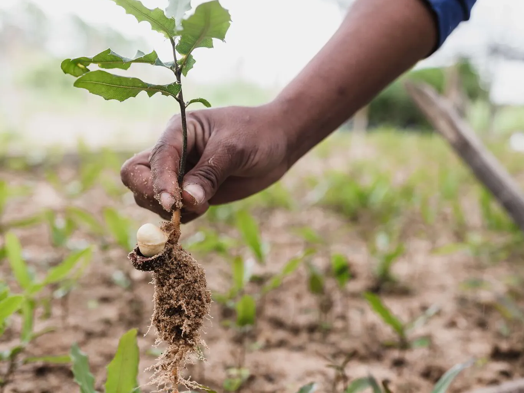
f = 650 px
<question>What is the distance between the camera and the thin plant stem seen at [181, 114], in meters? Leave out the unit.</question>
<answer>0.426</answer>
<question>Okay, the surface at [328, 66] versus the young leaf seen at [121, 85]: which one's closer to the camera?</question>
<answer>young leaf seen at [121, 85]</answer>
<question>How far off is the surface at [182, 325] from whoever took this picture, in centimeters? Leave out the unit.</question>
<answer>43.9</answer>
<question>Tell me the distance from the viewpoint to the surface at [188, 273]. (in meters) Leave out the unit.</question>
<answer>0.440</answer>
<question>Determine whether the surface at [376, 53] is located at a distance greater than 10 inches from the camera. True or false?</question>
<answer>True.</answer>
